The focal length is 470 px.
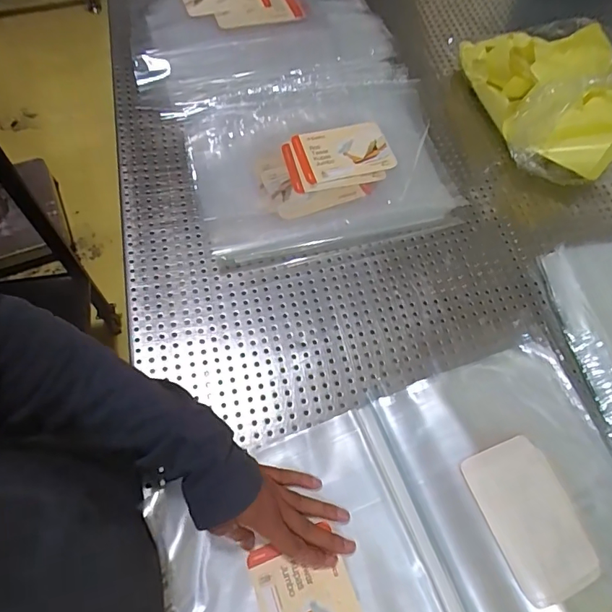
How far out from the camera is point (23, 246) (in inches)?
52.66

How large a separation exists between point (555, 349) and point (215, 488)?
0.416 metres

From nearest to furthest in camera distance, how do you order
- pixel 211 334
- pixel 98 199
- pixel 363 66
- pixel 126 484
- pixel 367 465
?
pixel 126 484
pixel 367 465
pixel 211 334
pixel 363 66
pixel 98 199

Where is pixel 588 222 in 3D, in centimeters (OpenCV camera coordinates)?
(39.0, -11.5, 65.0)

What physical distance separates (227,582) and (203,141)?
0.515m

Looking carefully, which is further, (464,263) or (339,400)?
(464,263)

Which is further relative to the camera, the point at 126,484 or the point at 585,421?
the point at 585,421

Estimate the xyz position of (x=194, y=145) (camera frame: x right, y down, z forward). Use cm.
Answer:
(-14.9, -21.4, 62.6)

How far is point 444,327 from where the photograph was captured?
563 millimetres

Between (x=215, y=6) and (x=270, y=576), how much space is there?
0.740 meters

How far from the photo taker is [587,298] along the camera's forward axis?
0.561m

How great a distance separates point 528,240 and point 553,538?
0.365 m

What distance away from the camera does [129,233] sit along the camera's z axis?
587 mm

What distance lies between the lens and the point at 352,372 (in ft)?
1.757

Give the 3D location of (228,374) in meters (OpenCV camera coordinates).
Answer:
(-0.086, 0.076, 0.527)

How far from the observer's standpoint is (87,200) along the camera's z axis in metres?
1.554

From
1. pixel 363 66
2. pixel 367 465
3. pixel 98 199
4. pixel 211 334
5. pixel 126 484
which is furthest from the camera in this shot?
pixel 98 199

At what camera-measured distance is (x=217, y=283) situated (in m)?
0.568

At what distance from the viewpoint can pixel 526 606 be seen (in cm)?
41.9

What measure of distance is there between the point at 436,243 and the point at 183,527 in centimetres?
43.9

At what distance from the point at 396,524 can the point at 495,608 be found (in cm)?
10.6

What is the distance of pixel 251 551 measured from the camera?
1.452ft

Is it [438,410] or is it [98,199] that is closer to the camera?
[438,410]
